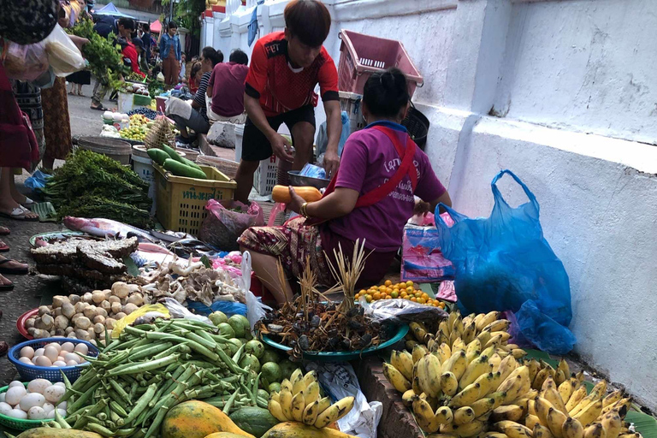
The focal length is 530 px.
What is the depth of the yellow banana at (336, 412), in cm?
217.4
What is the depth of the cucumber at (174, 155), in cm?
594.1
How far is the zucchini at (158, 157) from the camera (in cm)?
580.5
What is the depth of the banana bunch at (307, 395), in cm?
221.5
